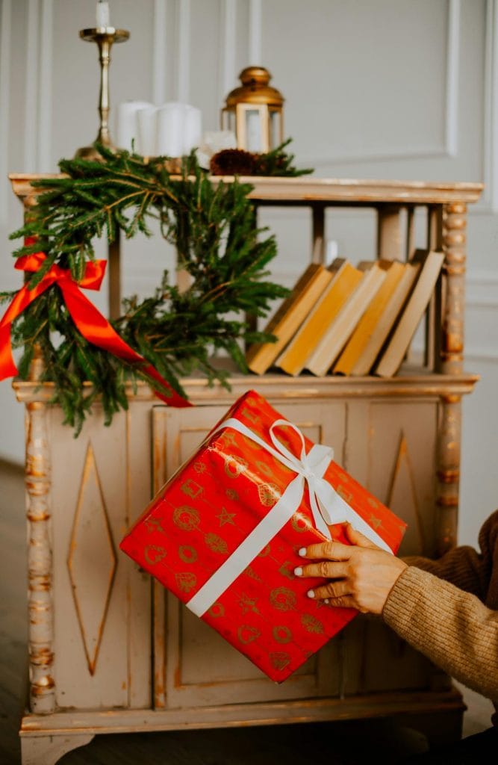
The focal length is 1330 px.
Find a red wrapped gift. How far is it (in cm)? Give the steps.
Pixel: (255, 533)
Edges: (251, 391), (272, 677)
Apparent span = sqrt((272 - 251)^2 + (677 - 391)^2) = 287 px
Actual span ≈ 40.5 cm
Depth = focal length * actual span / apparent span = 1330 * 40.5 / 287 = 187.7 cm
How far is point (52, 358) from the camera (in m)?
2.111
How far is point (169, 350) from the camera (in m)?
2.120
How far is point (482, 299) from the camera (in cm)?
305.2
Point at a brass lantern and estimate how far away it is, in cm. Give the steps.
Pixel: (254, 112)
Edges: (251, 66), (257, 153)
Apparent span = sqrt((257 - 251)^2 + (153 - 66)^2) = 87 px
Actual span ≈ 15.8 cm
Depth = focal length * actual span / apparent span = 1330 * 15.8 / 87 = 241.5 cm
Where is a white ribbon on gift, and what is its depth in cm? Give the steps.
Pixel: (284, 509)
Edges: (196, 614), (333, 450)
Apparent span = sqrt((333 - 196)^2 + (614 - 450)^2) = 214 px
Actual span ≈ 29.8 cm
Depth = focal length * actual span / apparent span = 1330 * 29.8 / 214 = 185.2 cm
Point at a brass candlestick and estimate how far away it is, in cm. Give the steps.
Pixel: (103, 98)
Edges: (95, 158), (106, 27)
Apparent span = sqrt((106 - 95)^2 + (158 - 27)^2) = 131 px
Actual span ≈ 23.4 cm
Depth = focal length * actual span / apparent span = 1330 * 23.4 / 131 = 237.6 cm
